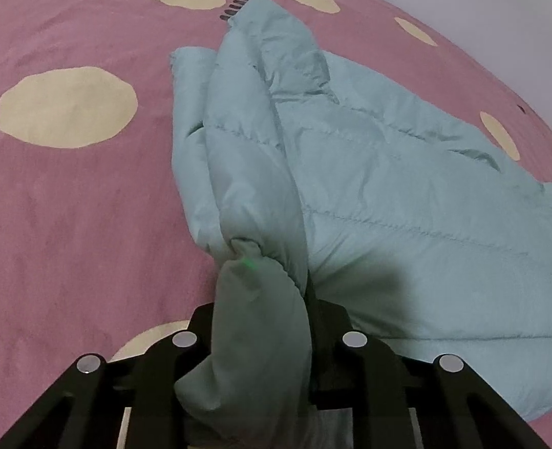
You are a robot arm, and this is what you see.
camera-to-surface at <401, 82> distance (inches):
14.1
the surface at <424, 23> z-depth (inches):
24.6
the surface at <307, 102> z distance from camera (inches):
7.9
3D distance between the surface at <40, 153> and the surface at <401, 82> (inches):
15.5
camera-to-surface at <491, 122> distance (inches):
17.0
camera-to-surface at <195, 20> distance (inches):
11.0
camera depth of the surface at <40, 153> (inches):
5.6
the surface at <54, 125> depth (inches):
6.2
